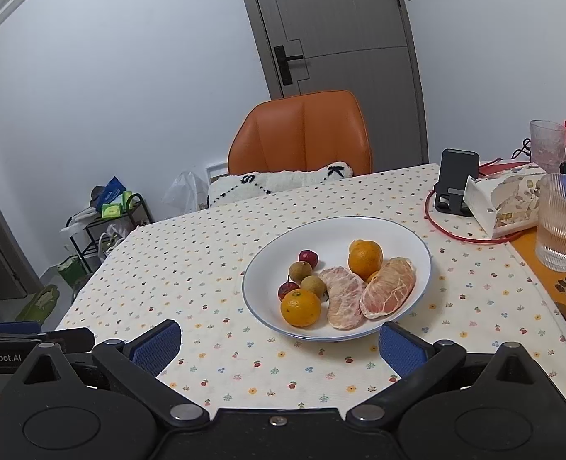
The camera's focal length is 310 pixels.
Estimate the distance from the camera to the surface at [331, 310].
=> 1.0 feet
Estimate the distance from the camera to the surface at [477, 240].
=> 1.2 feet
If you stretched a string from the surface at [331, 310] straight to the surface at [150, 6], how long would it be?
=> 6.6 feet
